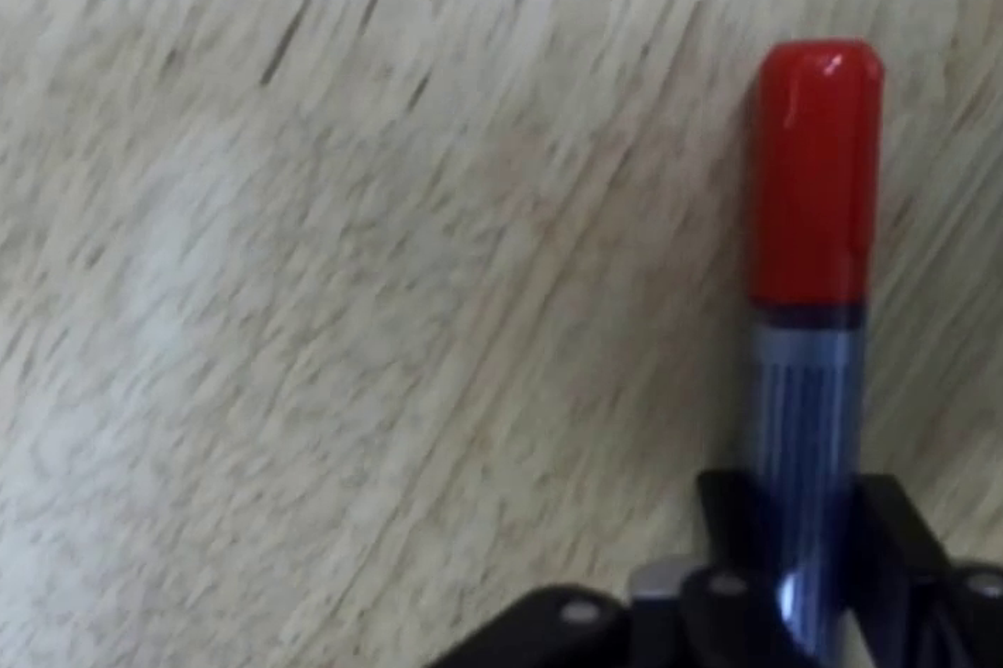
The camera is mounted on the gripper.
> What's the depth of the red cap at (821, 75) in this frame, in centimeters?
14.4 centimeters, roughly.
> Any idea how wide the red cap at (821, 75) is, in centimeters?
1.7 centimeters
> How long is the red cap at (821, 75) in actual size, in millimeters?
Roughly 37 millimeters.
